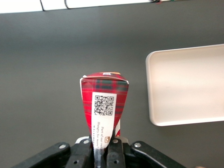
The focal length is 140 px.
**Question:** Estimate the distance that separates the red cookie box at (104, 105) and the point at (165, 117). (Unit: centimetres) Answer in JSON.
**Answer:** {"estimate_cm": 44.7}

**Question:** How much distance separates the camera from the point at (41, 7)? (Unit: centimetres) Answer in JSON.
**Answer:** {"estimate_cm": 48.0}

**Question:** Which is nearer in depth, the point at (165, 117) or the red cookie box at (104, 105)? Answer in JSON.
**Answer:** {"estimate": "red cookie box at (104, 105)"}

